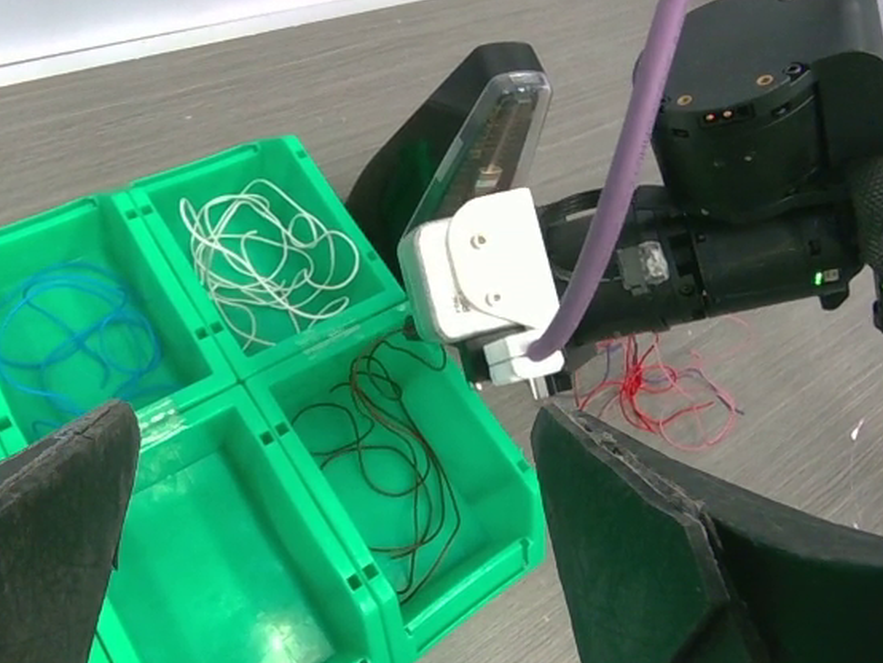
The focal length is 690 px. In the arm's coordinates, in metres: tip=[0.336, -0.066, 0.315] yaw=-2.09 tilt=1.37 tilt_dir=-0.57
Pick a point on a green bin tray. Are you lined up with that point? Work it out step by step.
Green bin tray: at (238, 600)
Going straight down, the gripper lands at: (241, 596)
Error right in the image ≈ -0.001 m
Error up in the image ≈ -0.003 m
Image right, in the arm's axes = (cos(yaw), sin(yaw)) = (cos(-2.09), sin(-2.09)) = (-0.496, -0.868)
Image up, in the arm's axes = (-sin(yaw), cos(yaw)) = (0.868, -0.496)
Move = error right × image right + error up × image up = -0.001 × (-0.496, -0.868) + (-0.003) × (0.868, -0.496) = (-0.002, 0.002) m
New position = tip + move = (0.336, -0.066) + (-0.002, 0.002) = (0.334, -0.064) m
Length of the move = √((-0.002)² + 0.002²) = 0.003 m
Lined up (within 0.02 m)? 0.003 < 0.02, so yes
